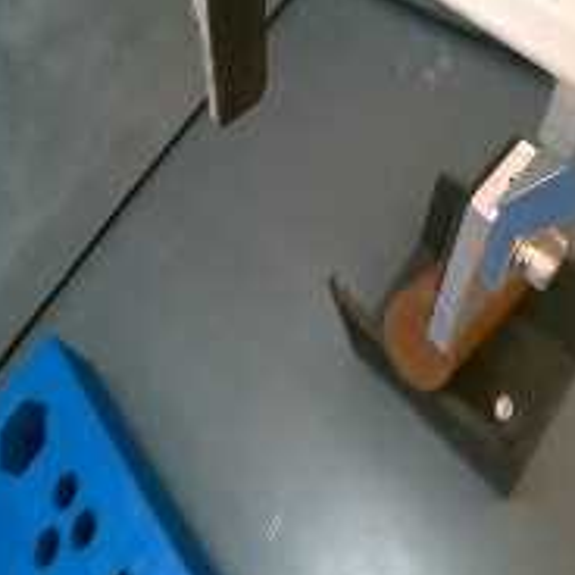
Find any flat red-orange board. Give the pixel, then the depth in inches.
I can't spot any flat red-orange board.
what is distance of the fixture at <532, 392> to the camera
No need to be exact. Use a full sentence.
The camera sees the fixture at <532, 392> at a depth of 11 inches.
I need to know which is nearer the camera, point <307, 242> or point <104, 173>. Use a full sentence.
When point <307, 242> and point <104, 173> are compared by distance to the camera, the closer is point <307, 242>.
